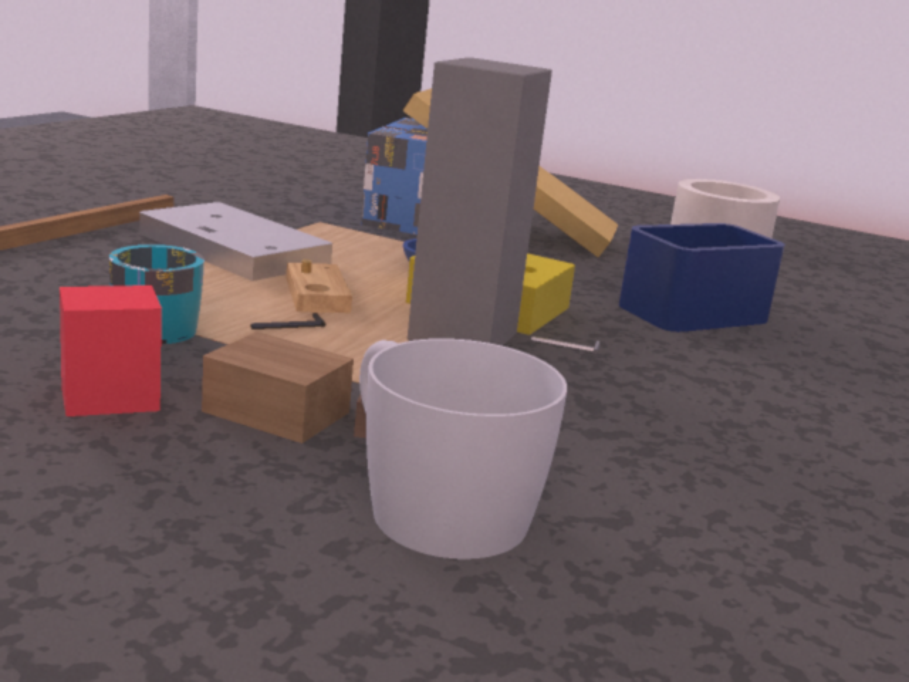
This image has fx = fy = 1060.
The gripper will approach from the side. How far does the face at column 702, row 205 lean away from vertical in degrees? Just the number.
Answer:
0
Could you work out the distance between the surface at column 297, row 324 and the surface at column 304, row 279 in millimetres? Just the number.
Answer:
67
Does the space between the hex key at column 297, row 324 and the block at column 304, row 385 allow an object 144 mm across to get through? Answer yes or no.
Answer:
No
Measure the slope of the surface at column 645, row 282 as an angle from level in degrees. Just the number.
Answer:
90
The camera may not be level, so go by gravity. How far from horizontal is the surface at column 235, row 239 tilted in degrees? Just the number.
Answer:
1
